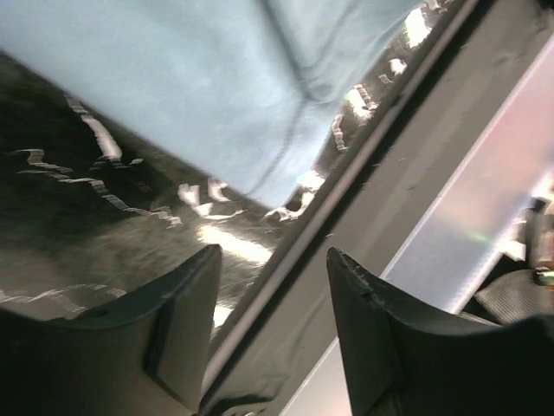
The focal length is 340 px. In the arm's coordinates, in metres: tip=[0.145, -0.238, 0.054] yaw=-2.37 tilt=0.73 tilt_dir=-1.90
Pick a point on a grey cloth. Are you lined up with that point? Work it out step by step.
Grey cloth: pixel (235, 86)
Going straight down, the gripper lands at: (221, 211)
Error right in the image: about 0.011 m
Error up in the image: about 0.063 m
Image right, in the arm's axes = (cos(yaw), sin(yaw)) = (cos(-2.37), sin(-2.37)) = (-0.717, -0.697)
Image up, in the arm's axes = (-sin(yaw), cos(yaw)) = (0.697, -0.717)
Move = error right * image right + error up * image up = 0.011 * (-0.717, -0.697) + 0.063 * (0.697, -0.717) = (0.036, -0.053) m
Target = tip + move = (0.145, -0.238) + (0.036, -0.053) = (0.181, -0.291) m
Distance to move = sqrt(0.036^2 + (-0.053)^2) = 0.064 m
Lined up (within 0.02 m)? 0.064 >= 0.02, so no
